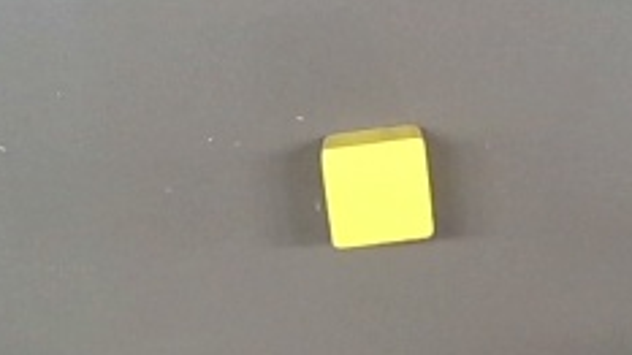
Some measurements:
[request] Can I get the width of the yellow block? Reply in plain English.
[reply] The true width of the yellow block is 46 mm.
